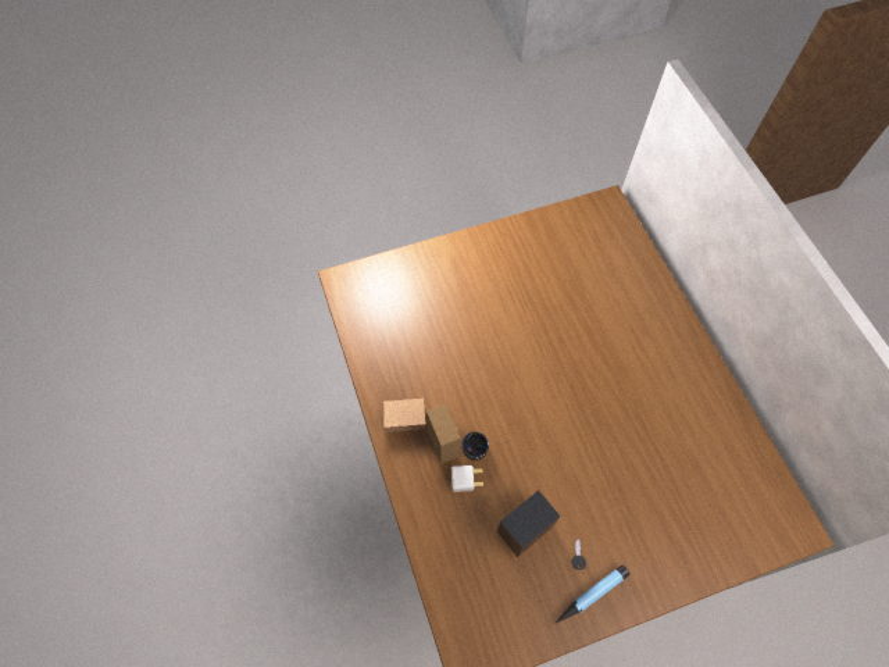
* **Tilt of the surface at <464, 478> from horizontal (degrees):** 1°
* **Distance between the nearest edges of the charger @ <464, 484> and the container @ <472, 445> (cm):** 1.3 cm
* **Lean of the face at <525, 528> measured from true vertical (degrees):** 90°
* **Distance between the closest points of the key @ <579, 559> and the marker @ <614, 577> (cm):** 2.9 cm
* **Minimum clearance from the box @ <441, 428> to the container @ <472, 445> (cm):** 0.7 cm
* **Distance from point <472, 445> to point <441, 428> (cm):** 10.8 cm
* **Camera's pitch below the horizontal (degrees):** 62°
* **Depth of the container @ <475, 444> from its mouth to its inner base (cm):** 2.1 cm
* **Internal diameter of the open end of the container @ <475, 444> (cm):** 4.1 cm
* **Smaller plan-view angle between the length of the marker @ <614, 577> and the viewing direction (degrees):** 56°
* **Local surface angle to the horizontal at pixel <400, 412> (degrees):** 24°
